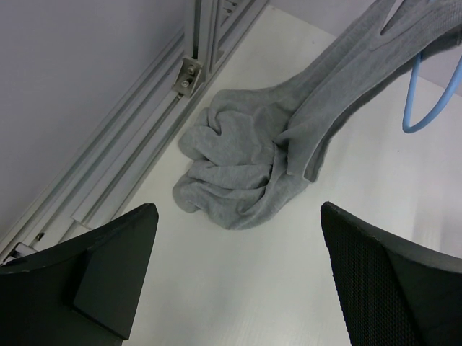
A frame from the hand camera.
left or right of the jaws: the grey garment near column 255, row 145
Right.
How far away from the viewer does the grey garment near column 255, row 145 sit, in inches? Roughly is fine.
17 inches.
